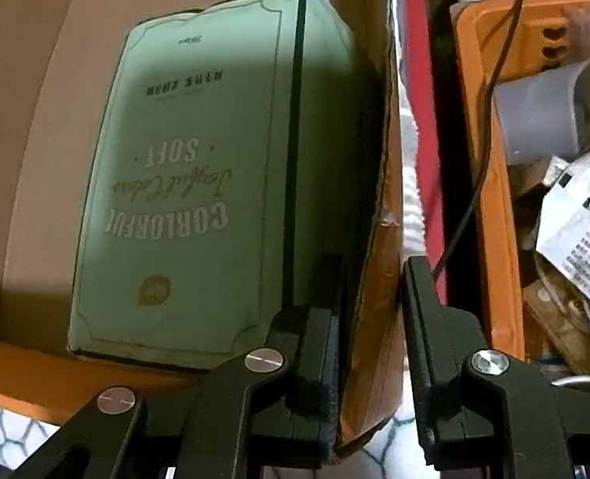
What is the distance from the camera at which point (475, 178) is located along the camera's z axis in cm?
26.1

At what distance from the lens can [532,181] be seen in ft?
0.828

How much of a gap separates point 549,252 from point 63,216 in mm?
268

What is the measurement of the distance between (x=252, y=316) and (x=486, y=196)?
0.598ft

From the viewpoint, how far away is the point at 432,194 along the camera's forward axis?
0.951 feet

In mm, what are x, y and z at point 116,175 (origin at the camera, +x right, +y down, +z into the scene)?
(-58, -18, 147)

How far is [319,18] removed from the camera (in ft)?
0.466

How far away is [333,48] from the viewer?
0.142 meters

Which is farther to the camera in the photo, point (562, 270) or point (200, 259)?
point (562, 270)

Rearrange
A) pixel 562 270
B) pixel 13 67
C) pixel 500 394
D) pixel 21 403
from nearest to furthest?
pixel 500 394 < pixel 21 403 < pixel 562 270 < pixel 13 67

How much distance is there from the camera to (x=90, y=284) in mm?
140

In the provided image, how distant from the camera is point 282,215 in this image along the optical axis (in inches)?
4.90

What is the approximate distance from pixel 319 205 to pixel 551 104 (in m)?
0.203

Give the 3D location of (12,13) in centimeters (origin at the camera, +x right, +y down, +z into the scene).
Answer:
(-19.8, -13.7, 25.9)

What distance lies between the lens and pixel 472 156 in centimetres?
26.6

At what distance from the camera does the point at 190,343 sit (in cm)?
12.4

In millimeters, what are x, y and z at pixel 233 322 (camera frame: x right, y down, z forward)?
(-16, 21, 121)

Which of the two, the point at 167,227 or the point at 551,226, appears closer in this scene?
the point at 167,227

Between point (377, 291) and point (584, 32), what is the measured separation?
0.867ft

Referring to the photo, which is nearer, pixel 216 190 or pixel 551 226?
pixel 216 190

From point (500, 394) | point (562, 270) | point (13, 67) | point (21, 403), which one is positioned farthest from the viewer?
point (13, 67)

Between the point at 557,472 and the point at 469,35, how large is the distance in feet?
0.914

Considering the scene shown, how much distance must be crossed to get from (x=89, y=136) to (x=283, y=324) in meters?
0.219
